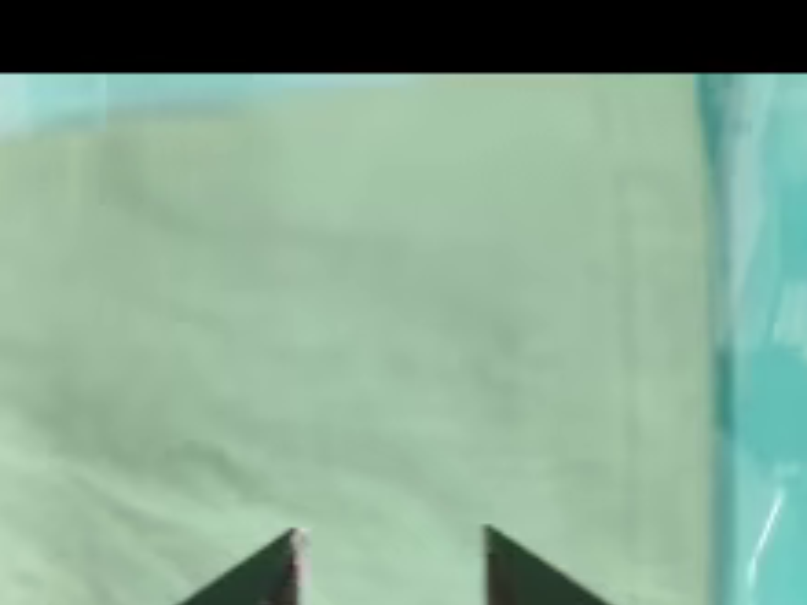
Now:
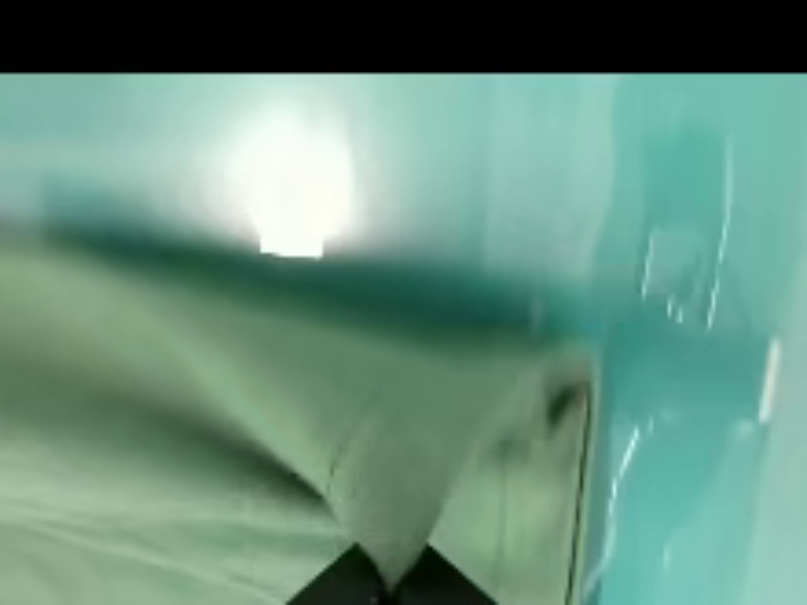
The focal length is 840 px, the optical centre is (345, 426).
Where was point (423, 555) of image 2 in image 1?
on the gripper
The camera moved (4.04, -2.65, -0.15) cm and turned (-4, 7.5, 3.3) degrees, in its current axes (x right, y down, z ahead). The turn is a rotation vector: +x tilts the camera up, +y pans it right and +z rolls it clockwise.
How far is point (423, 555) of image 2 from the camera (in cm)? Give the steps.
Match in image 1: it moves with the camera, so can't triangulate
Depth ≈ 15.1 cm
